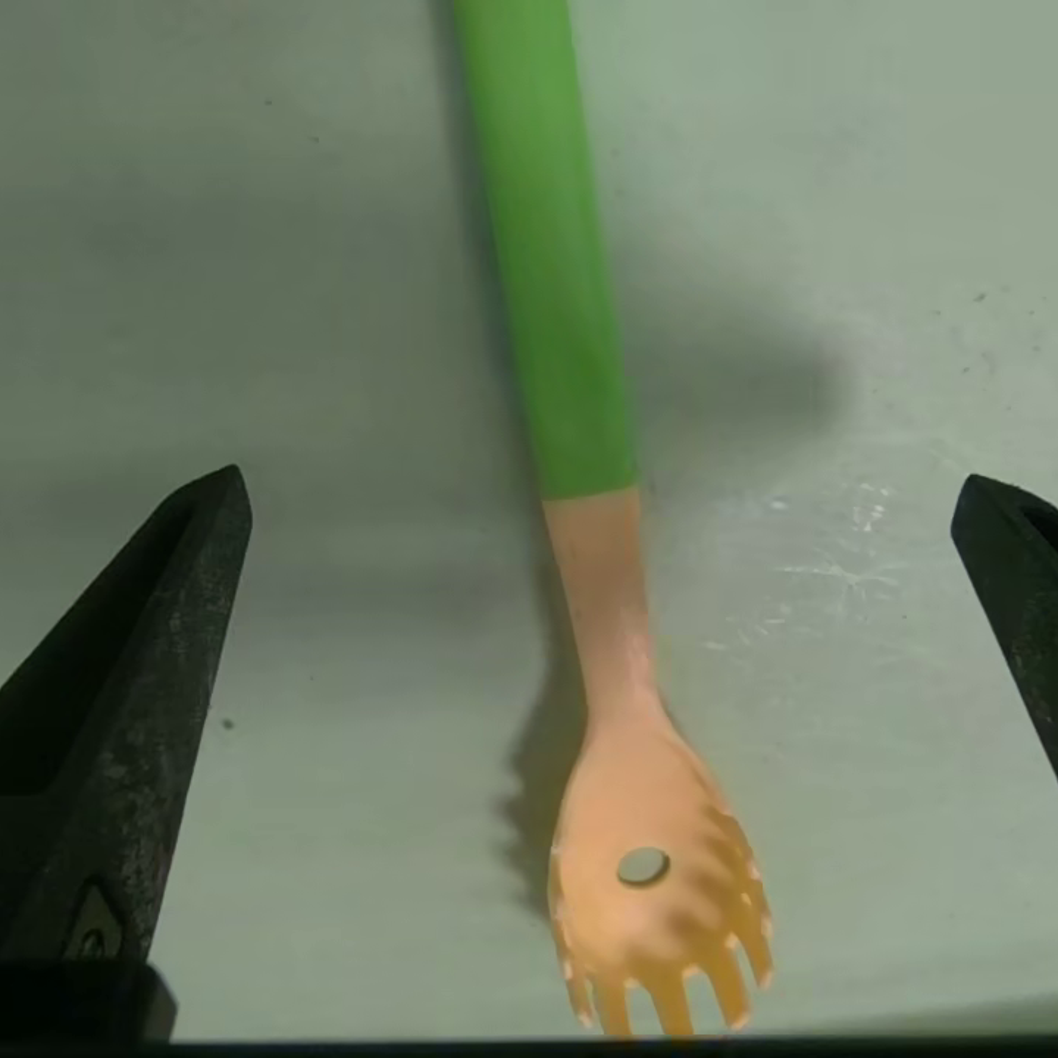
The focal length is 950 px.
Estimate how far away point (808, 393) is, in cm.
14.9
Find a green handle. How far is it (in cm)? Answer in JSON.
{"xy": [572, 409], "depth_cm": 13.3}
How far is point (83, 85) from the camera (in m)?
0.125
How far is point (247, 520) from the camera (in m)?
0.124
